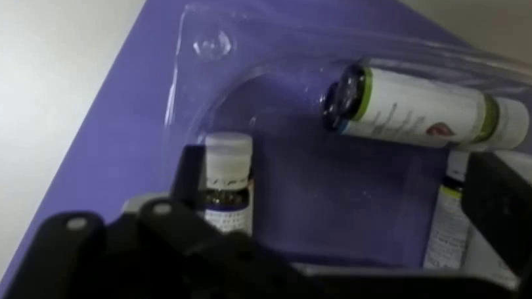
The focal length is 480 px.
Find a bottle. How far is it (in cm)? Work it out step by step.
Pixel: (392, 106)
Opposite edges: (418, 145), (432, 81)
Span in the image = √((432 − 418)² + (145 − 81)²) = 66 px
Real span ≈ 2.9 cm
Distance = focal length × real span / span in the image = 480 × 2.9 / 66 = 21.1 cm
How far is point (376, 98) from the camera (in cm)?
19.8
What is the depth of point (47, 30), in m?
0.220
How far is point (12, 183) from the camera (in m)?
0.230
